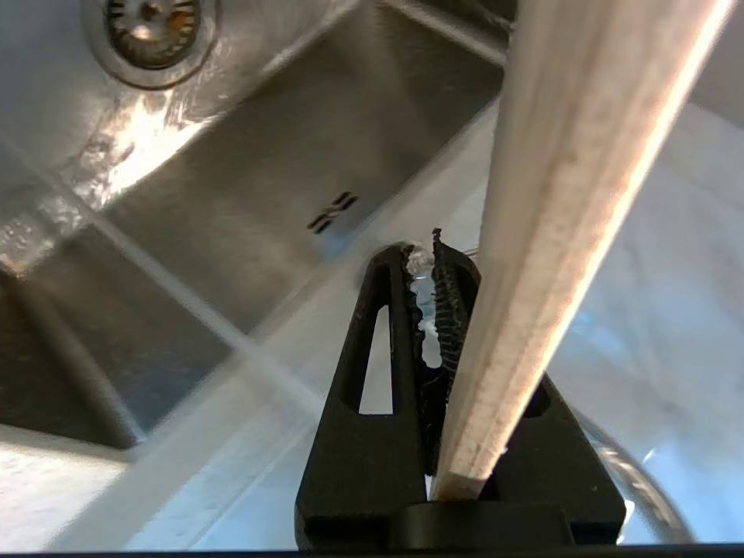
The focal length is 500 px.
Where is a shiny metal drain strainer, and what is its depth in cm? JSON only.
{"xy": [152, 36], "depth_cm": 39.8}
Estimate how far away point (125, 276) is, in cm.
42.9
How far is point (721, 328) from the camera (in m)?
0.51
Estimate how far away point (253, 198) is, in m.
0.46
